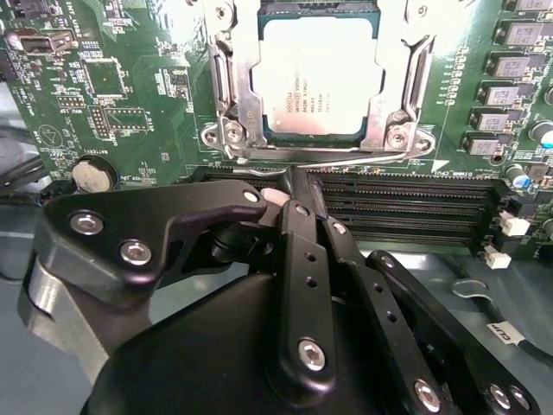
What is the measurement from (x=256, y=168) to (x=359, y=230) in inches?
2.49

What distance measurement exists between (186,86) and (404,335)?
127 mm

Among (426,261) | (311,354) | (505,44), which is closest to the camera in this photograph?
(311,354)

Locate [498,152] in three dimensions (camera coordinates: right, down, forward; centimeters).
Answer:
(9.5, -2.3, 14.5)

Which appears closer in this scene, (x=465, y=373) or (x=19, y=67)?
(x=465, y=373)

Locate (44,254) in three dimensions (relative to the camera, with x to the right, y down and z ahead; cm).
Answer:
(-4.6, 1.0, 6.7)

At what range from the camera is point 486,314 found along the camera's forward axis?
157 millimetres

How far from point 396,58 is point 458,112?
0.04m

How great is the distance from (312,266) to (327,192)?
0.269ft

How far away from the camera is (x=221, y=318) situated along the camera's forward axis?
0.07m

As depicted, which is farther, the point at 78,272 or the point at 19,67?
the point at 19,67

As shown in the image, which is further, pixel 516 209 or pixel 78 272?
pixel 516 209

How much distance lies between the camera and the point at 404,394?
0.06m

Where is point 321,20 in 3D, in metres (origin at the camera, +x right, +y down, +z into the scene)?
(0.016, -0.065, 0.120)

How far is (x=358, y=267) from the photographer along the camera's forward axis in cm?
10.1

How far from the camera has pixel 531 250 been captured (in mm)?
174

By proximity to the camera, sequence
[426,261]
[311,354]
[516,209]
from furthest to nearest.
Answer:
1. [426,261]
2. [516,209]
3. [311,354]

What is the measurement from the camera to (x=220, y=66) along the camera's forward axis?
0.445ft

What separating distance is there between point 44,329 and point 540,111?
7.03 inches

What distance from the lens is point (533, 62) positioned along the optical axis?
0.408 ft

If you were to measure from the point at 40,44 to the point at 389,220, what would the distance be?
170 mm

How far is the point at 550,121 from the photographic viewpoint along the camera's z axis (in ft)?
0.44

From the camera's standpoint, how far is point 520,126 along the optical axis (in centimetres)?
13.9
